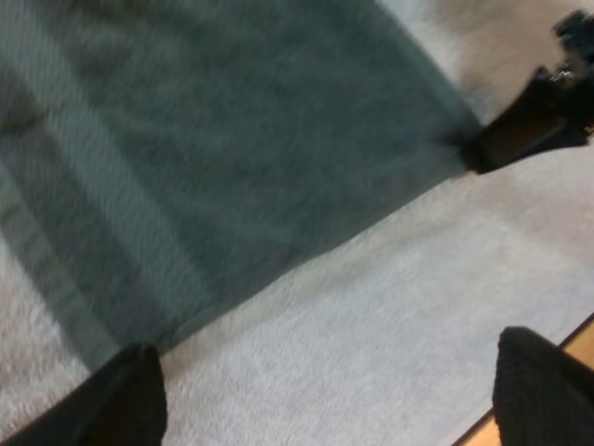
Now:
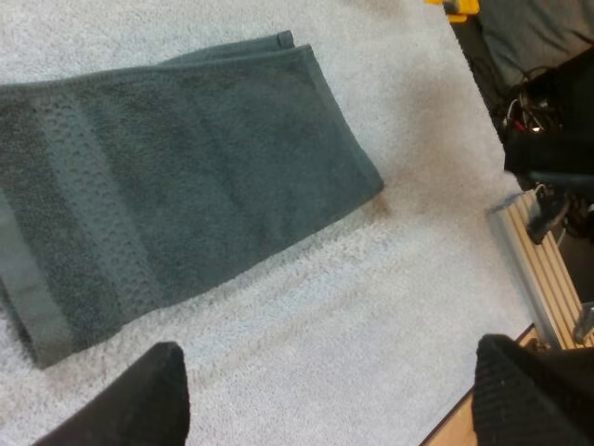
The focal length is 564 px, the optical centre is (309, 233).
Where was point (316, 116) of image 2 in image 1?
[356, 25]
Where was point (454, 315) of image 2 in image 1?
[552, 242]
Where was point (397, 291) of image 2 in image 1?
[470, 220]
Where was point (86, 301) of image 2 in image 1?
[85, 259]
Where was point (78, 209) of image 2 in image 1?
[70, 164]
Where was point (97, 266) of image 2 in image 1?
[95, 221]
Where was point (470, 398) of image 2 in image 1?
[573, 339]
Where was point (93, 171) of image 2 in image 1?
[85, 122]
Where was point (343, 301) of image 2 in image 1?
[396, 237]
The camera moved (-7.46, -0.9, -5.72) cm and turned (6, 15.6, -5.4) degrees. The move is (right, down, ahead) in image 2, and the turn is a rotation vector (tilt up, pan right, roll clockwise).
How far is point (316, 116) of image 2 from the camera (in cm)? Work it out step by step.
In image 1: (356, 25)
Lens distortion: small
Corrected for the turn = (356, 25) rotated by (-6, -15.6, 5.4) degrees = (219, 86)
Shift in x = 219 - 316 = -97 px
Pixels from centre = 219 - 309 = -90 px
Depth = (focal length × move right - pixels from centre × move ahead) / shift = (564 × (-7.46) - (-90) × (-5.72)) / (-97) = (-4207.44 - 514.8) / (-97) = -4722.24 / (-97) = 48.7 cm
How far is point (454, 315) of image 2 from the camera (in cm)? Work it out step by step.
In image 1: (552, 242)
Lens distortion: small
Corrected for the turn = (552, 242) rotated by (-6, -15.6, 5.4) degrees = (382, 313)
Shift in x = 382 - 454 = -72 px
Pixels from centre = 382 - 309 = 73 px
Depth = (focal length × move right - pixels from centre × move ahead) / shift = (564 × (-7.46) - 73 × (-5.72)) / (-72) = (-4207.44 - (-417.56)) / (-72) = -3789.88 / (-72) = 52.6 cm
